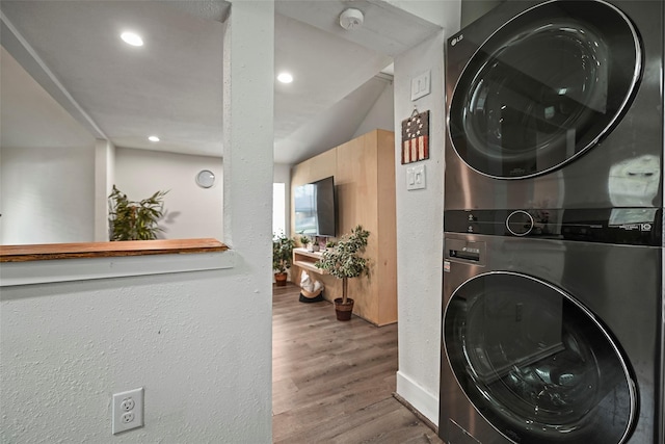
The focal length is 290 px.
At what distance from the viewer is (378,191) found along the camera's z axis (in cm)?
304

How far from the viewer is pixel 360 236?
10.5 feet

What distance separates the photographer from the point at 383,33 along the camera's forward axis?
1510 millimetres

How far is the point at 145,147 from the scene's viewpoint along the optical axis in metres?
4.34

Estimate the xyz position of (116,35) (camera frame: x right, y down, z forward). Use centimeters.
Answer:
(-126, -109, 168)

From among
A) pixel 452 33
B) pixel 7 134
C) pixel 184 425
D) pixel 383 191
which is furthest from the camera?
pixel 7 134

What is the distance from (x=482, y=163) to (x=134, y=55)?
7.29 ft

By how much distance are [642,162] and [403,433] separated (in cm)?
148

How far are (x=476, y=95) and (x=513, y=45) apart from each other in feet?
0.63

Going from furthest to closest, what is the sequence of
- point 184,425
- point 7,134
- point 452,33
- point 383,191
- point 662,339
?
point 7,134, point 383,191, point 452,33, point 184,425, point 662,339

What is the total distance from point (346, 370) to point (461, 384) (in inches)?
41.2

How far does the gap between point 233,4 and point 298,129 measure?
9.32 ft

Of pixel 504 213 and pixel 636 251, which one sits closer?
pixel 636 251

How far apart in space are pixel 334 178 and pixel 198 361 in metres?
2.98

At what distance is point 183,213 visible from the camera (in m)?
4.73

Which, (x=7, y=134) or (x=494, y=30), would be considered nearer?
(x=494, y=30)

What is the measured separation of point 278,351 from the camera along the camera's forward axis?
7.72ft

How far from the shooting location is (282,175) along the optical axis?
5.26m

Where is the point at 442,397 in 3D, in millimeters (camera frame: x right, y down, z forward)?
(505, 809, 1321)

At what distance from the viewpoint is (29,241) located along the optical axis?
4031mm

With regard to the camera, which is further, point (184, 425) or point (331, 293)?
point (331, 293)

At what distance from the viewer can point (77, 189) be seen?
4.06 m

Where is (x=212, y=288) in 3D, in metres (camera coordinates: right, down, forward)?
(-0.44, 0.24, 1.05)
